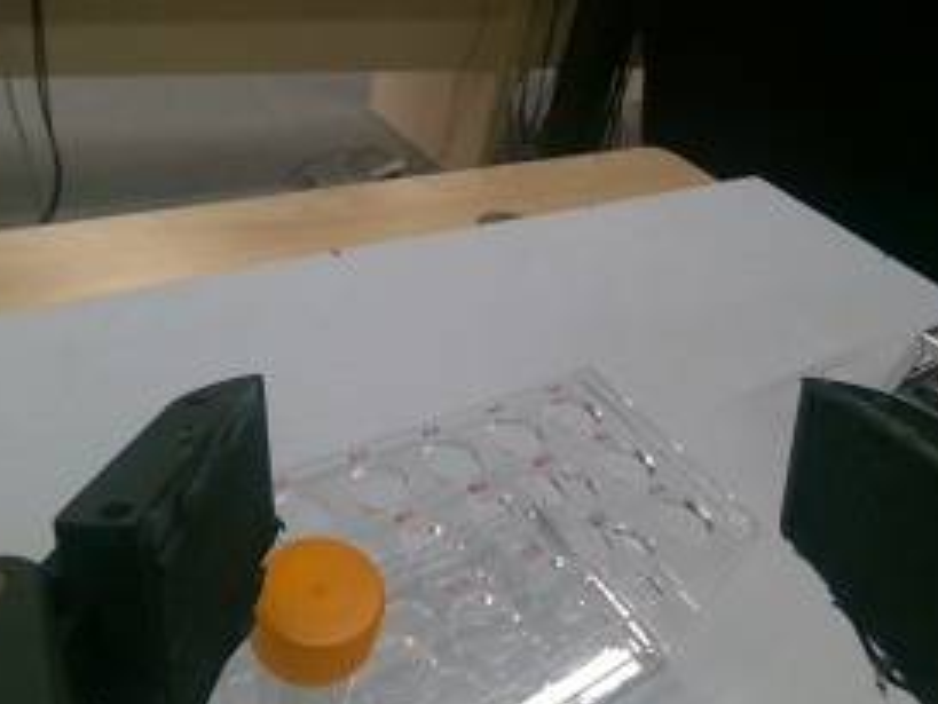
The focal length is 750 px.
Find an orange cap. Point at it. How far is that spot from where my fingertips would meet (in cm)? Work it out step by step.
Where the fingertips would meet: pixel (520, 425), depth: about 11.2 cm
Orange cap: pixel (317, 609), depth: about 11.2 cm
Forward = object depth - fingertip depth = 11.2 - 11.2 = 0.0 cm
Right of the fingertips: about -3.0 cm
Down from the fingertips: about 2.8 cm
Total distance = sqrt(forward^2 + right^2 + down^2) = sqrt(0.0^2 + (-3.0)^2 + 2.8^2) = 4.1 cm
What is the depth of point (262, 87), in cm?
234.0
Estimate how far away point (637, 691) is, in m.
0.248
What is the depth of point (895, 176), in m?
1.087
